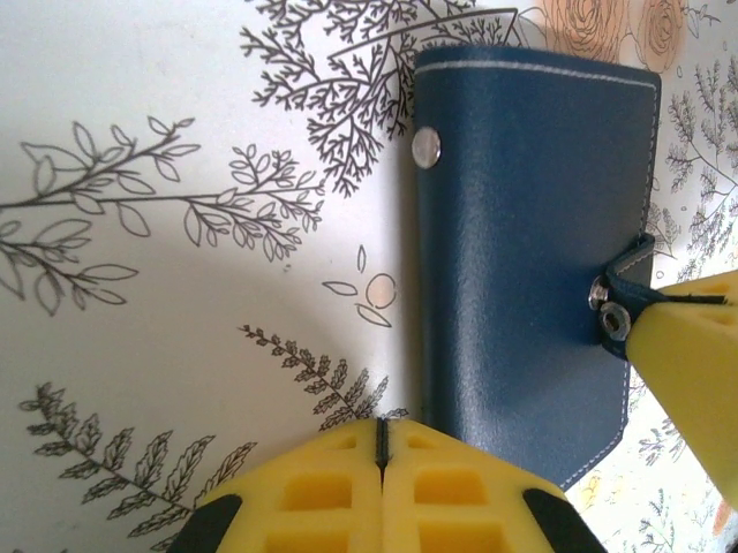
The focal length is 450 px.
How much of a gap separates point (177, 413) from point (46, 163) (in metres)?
0.039

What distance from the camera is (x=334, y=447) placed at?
78mm

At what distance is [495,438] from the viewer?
0.316 feet

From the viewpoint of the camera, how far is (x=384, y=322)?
91mm

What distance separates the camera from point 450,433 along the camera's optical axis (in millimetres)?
91

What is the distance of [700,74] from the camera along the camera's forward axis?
6.19 inches

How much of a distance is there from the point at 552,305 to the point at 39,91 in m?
0.096

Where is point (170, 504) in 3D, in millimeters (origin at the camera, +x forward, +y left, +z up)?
(72, 33, -37)

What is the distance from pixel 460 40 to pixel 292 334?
2.61 inches

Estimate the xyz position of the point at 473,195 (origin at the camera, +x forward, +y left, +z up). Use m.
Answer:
(0.078, -0.017, 0.014)

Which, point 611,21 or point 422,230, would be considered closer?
point 422,230

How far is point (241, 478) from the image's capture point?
0.219 ft

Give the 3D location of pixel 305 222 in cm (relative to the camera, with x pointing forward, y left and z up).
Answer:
(7.6, 1.2, 0.9)

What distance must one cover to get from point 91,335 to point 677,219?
7.50 inches

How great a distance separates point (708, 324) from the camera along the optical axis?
0.289 ft

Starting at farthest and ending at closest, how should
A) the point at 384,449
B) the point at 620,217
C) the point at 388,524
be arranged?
1. the point at 620,217
2. the point at 384,449
3. the point at 388,524

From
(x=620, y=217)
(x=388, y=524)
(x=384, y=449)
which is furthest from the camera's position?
(x=620, y=217)

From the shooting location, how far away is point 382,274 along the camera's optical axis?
3.49 inches

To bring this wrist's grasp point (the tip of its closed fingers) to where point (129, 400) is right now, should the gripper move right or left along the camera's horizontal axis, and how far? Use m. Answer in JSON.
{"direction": "left", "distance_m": 0.037}

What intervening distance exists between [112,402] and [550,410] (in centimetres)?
9.2

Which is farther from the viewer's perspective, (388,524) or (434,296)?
(434,296)

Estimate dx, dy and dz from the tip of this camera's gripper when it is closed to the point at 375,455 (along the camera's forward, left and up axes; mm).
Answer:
(-20, 1, 5)

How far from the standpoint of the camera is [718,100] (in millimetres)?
171

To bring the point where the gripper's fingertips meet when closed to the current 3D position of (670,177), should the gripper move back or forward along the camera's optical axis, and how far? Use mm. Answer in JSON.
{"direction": "forward", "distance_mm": 65}

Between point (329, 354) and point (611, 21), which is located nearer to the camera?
point (329, 354)

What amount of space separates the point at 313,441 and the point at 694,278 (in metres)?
0.189

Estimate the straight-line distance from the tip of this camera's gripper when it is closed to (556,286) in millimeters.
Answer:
50
